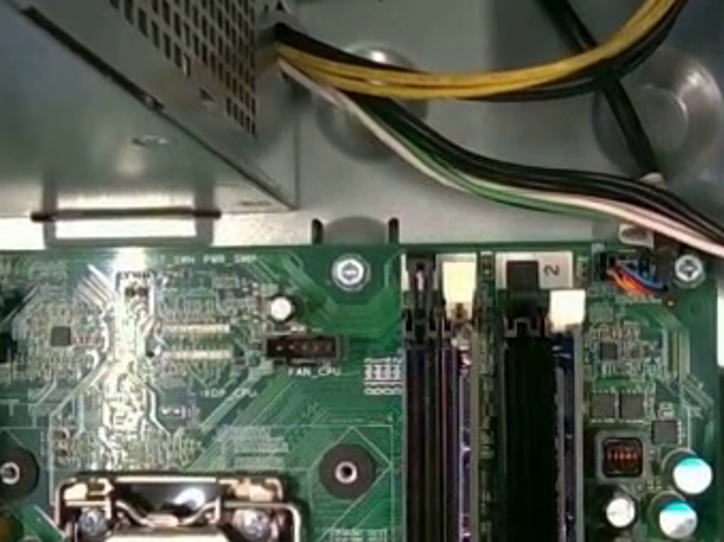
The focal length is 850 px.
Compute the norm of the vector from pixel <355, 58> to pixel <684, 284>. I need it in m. 0.083 m
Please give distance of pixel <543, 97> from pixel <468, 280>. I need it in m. 0.038 m
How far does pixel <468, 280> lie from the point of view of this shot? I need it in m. 0.167 m
